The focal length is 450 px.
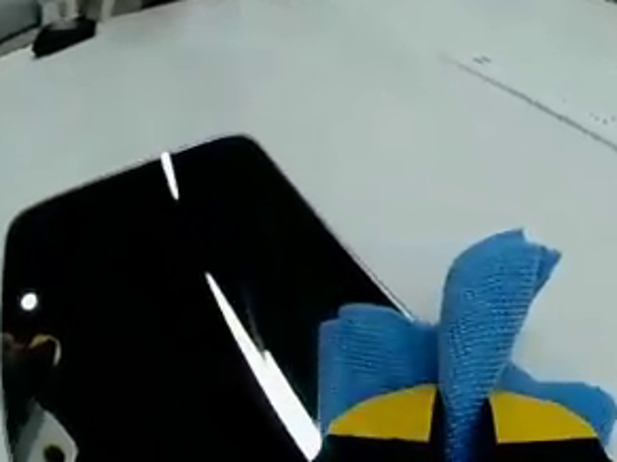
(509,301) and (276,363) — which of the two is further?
(276,363)

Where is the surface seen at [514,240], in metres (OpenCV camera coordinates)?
(0.060, 0.003, 0.122)

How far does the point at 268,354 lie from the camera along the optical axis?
0.485 feet

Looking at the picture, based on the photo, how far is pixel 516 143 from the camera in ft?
0.804

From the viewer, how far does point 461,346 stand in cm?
10.8

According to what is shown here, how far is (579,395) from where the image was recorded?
10.1cm

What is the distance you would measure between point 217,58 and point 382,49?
157 mm

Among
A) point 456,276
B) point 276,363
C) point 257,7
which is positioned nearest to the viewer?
point 456,276

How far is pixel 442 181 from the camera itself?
0.221 m

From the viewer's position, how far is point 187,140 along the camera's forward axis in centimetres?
27.6

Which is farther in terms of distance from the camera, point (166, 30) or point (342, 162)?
point (166, 30)

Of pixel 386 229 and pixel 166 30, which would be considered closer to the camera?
pixel 386 229

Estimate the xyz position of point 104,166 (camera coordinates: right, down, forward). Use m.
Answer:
(-0.132, -0.037, 0.261)

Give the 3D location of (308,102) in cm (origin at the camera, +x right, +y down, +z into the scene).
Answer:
(-0.2, -8.8, 30.3)

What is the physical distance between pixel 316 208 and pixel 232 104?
141mm

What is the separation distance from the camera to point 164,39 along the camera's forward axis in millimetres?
473

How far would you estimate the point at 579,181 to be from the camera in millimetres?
211

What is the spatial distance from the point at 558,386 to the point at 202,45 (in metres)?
0.444

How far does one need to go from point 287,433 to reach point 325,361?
0.026 m

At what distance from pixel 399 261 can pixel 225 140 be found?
0.135 metres

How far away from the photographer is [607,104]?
284mm

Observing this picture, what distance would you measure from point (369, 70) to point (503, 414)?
311 millimetres

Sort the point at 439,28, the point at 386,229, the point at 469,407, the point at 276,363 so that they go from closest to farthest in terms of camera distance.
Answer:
the point at 469,407
the point at 276,363
the point at 386,229
the point at 439,28
